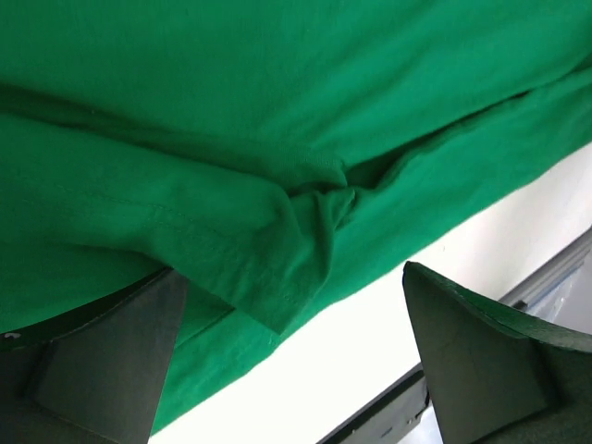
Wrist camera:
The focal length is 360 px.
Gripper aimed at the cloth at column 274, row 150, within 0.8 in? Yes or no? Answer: No
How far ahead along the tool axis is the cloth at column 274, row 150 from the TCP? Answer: I'd say 3.6 cm.
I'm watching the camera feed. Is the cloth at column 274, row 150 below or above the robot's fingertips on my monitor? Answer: The cloth at column 274, row 150 appears above the robot's fingertips in the camera image.
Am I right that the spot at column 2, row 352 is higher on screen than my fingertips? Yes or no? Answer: No.
